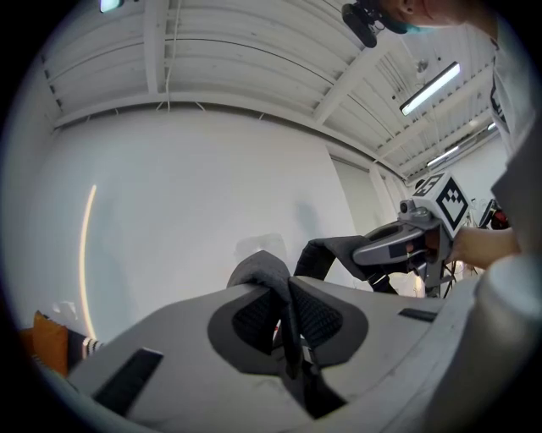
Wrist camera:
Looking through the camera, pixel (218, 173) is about 86.5 centimetres away.
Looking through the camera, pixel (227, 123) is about 106.2 centimetres away.
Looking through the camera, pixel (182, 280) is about 57.1 centimetres away.
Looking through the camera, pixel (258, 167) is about 102.0 centimetres away.
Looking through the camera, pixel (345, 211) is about 128.2 centimetres away.
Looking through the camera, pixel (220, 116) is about 106.2 centimetres away.
